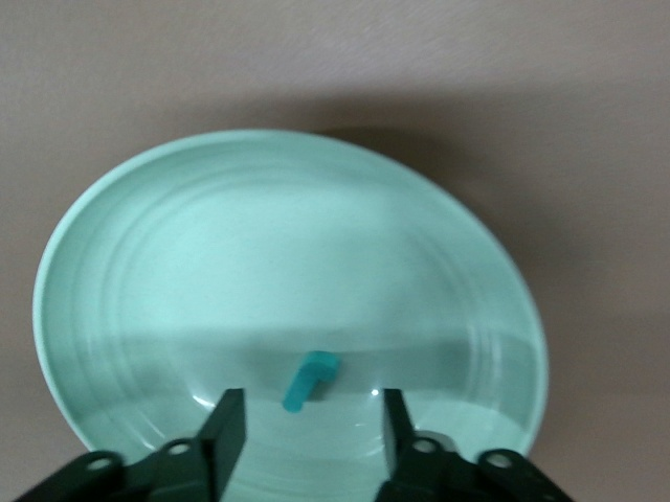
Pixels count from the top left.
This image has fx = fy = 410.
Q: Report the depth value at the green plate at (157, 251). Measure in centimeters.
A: 15.6 cm
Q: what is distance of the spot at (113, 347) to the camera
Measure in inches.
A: 6.7 in
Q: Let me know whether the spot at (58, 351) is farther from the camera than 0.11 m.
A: yes
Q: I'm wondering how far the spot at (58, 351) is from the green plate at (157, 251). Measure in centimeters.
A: 5.9 cm
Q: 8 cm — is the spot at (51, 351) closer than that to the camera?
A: no
